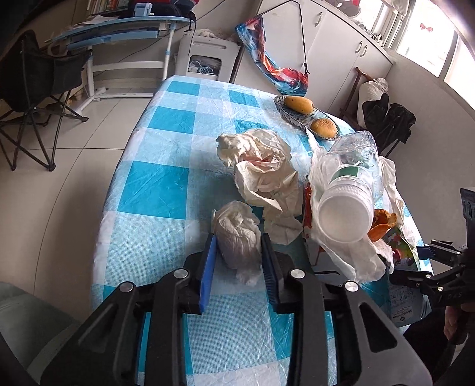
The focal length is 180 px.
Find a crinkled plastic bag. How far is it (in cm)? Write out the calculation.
Position in the image: (264, 172)
Edge pixels: (242, 132), (300, 231)
Apparent span = √((300 - 242)² + (231 - 132)²) = 115 px
Actual span ≈ 9.4 cm
Depth = focal length × actual span / apparent span = 180 × 9.4 / 115 = 14.7 cm
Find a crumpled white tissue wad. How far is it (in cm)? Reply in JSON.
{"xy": [237, 246], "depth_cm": 11.3}
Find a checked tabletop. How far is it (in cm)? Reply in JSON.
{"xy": [154, 190], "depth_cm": 13.9}
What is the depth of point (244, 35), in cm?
73.6
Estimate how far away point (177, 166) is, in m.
0.16
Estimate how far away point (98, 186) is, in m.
0.57
